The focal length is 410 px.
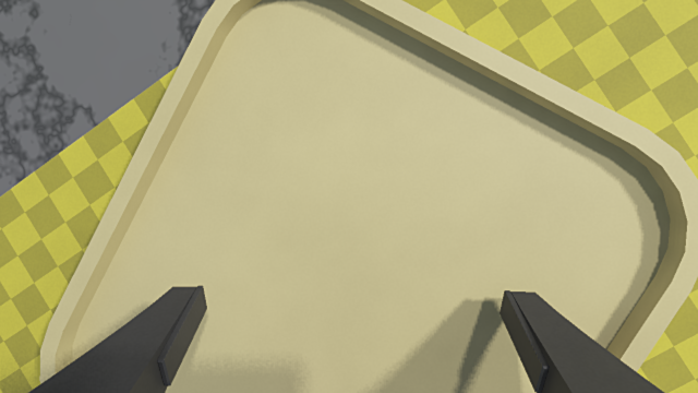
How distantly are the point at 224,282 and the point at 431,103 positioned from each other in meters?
0.093

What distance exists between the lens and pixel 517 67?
4.84 inches

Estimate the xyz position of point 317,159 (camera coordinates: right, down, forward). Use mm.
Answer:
(-10, -12, 139)

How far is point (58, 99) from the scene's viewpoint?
0.154 metres

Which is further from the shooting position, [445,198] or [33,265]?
[33,265]

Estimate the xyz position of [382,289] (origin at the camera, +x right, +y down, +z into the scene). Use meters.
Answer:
(0.011, 0.031, 0.138)

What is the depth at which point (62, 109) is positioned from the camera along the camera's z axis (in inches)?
6.05

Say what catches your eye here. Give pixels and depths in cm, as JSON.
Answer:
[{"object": "tray", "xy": [378, 210], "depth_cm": 13.7}]

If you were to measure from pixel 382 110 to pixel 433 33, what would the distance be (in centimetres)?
2.8

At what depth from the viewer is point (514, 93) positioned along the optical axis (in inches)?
5.14

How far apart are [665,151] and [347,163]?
0.307 feet

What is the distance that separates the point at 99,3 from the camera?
15.0 cm

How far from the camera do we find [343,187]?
0.454 feet

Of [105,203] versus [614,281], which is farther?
[105,203]

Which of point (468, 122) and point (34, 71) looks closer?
point (468, 122)

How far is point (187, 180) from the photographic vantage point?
0.475 feet

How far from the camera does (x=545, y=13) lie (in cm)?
13.1

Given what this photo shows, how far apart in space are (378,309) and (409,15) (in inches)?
3.70
